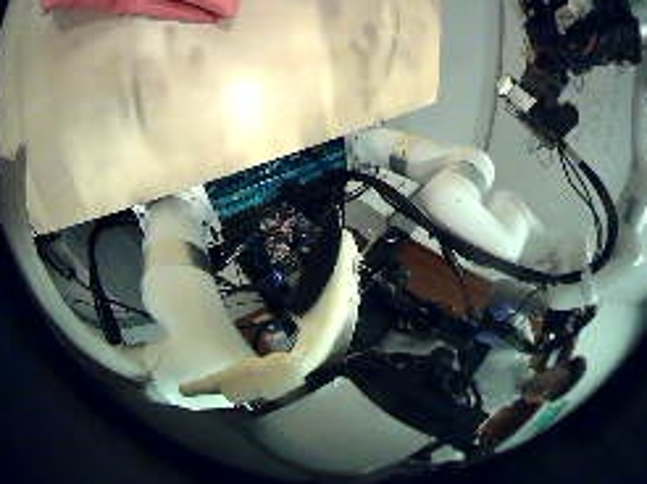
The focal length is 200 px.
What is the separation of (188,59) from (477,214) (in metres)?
0.44

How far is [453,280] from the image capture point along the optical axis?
4.635 ft

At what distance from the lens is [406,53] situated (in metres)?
0.30

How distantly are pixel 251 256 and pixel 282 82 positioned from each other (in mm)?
454

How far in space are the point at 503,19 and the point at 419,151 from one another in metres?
0.93

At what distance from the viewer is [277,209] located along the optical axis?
1.495ft

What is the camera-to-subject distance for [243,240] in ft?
1.51

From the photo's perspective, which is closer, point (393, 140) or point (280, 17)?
point (280, 17)

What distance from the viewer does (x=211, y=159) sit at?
26.2 centimetres

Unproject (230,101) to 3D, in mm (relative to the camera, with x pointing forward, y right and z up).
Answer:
(215, -139, 171)

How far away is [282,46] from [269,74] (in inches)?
1.96

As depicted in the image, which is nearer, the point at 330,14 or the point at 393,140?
the point at 330,14

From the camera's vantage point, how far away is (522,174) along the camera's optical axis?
2.539 ft

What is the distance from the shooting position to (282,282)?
710 mm

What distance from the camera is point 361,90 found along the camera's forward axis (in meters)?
0.31

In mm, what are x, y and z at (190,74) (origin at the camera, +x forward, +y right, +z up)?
(165, -182, 174)

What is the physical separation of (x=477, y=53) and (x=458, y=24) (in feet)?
0.61

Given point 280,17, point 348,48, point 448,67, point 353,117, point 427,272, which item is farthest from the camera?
point 427,272

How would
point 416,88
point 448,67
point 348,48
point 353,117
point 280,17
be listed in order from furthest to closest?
point 448,67 > point 416,88 > point 353,117 > point 348,48 > point 280,17

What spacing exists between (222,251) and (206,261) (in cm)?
21.2

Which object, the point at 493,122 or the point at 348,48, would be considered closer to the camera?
the point at 348,48

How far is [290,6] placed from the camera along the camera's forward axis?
0.465ft

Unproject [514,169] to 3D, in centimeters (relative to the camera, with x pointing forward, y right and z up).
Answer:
(78.9, 105.0, 24.0)
